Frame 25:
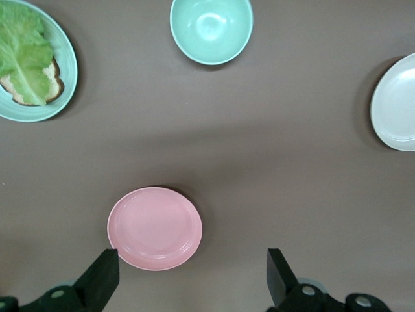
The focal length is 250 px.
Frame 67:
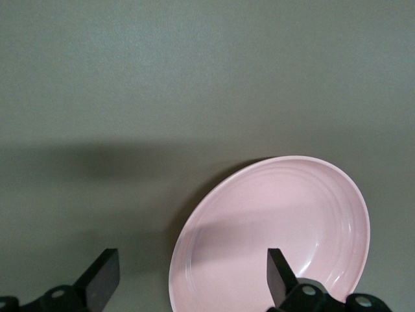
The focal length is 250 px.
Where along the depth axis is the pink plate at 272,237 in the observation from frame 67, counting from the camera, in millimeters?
237 mm from the camera.
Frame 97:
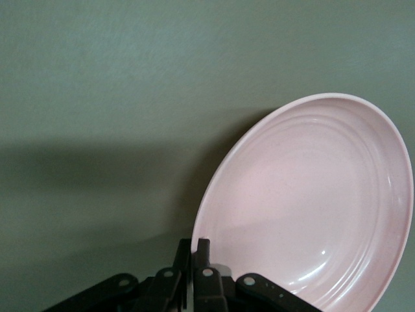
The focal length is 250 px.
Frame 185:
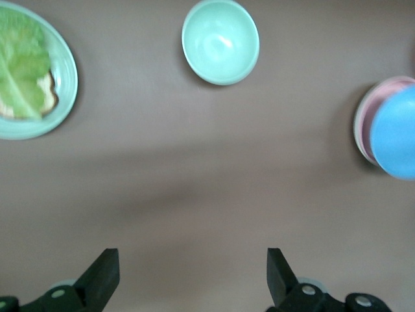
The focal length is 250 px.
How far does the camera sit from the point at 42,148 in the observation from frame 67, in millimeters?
Somewhere near 170 mm.
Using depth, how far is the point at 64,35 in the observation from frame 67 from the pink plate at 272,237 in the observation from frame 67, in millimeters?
Just about 230 mm.
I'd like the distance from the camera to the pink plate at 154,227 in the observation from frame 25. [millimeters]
The camera is 549 mm from the pink plate at 154,227 in the observation from frame 25.
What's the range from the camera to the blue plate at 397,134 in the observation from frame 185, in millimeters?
Somewhere near 493 mm.
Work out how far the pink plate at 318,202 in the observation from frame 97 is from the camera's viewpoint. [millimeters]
202 mm from the camera.
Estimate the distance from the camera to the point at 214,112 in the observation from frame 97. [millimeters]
Around 169 mm.
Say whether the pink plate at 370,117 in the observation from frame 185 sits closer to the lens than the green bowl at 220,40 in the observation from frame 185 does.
No.
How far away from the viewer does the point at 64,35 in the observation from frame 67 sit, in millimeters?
I'd estimate 161 mm.
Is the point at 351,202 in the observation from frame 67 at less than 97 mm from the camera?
No.
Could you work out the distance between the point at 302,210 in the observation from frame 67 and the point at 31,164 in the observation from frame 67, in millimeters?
Somewhere around 227 mm.
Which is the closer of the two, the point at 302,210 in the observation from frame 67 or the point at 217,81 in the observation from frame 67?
The point at 217,81 in the observation from frame 67, I think.
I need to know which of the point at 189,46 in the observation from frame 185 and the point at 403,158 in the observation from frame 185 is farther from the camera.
Looks like the point at 403,158 in the observation from frame 185.
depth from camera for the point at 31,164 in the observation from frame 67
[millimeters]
Around 170 mm.
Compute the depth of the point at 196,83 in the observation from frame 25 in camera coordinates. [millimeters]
The point at 196,83 in the observation from frame 25 sits about 478 mm away.
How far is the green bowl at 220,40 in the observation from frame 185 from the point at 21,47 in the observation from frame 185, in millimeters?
Approximately 316 mm.
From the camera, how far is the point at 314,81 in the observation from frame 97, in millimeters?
Estimated at 193 mm.
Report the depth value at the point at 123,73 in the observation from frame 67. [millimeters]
The depth is 175 mm.
